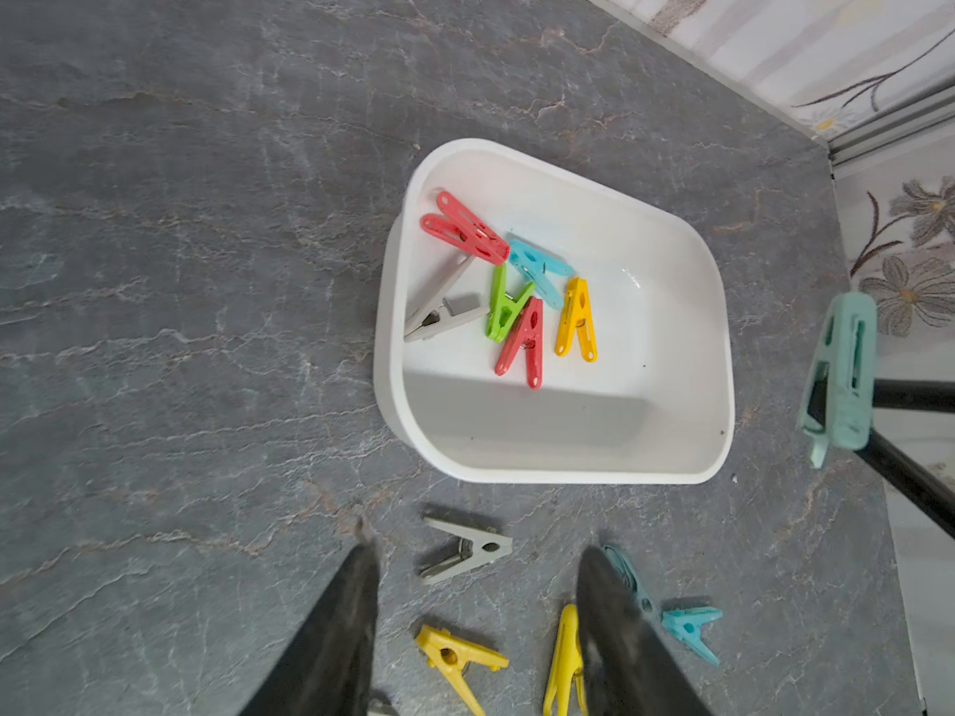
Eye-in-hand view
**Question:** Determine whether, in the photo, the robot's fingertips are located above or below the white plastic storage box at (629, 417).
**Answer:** below

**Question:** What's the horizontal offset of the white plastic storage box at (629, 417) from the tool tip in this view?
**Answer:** 11.6 cm to the right

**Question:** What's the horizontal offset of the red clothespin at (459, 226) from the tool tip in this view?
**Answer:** 0.7 cm to the left

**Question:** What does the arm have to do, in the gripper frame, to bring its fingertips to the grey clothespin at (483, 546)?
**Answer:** 0.6 cm to the right, then 15.2 cm down, then 11.8 cm forward

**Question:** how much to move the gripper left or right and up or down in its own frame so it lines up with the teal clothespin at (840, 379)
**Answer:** 14.5 cm to the right, then 2.3 cm down

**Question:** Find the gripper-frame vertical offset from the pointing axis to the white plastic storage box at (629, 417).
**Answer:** 14.4 cm down

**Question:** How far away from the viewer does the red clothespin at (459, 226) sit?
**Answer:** about 27.8 cm

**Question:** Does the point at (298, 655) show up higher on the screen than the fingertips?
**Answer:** no

